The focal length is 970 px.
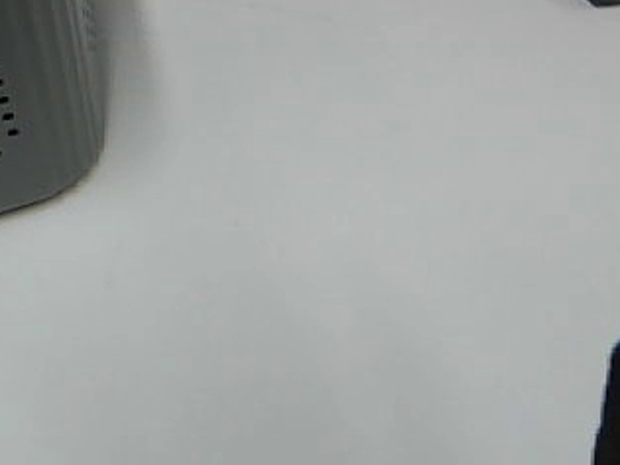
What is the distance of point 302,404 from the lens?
0.380 m

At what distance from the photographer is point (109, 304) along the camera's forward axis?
0.403 meters

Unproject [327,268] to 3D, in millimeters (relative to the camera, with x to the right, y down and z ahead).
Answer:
(7, 15, 415)

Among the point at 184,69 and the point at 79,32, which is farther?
the point at 184,69

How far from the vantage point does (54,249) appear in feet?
1.372

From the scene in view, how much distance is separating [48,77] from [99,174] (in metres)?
0.080

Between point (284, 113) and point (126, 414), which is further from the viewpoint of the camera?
point (284, 113)

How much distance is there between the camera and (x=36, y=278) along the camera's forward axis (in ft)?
1.343

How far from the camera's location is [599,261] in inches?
16.56

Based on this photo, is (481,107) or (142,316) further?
(481,107)

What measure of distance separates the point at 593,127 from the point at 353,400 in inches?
7.11

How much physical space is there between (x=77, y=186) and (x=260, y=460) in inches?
6.04

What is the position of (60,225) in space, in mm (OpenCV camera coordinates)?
(-111, -3, 425)

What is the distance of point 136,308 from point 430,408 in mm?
123

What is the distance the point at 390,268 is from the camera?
1.364ft

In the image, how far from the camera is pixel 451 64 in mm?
487

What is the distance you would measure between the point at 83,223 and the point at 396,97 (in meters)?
0.162

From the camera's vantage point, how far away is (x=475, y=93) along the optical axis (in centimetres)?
47.5

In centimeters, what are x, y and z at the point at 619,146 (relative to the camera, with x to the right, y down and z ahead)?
(14.0, -4.0, 45.8)

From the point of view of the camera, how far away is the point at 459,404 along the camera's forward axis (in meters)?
0.381

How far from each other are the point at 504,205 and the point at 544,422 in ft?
0.328
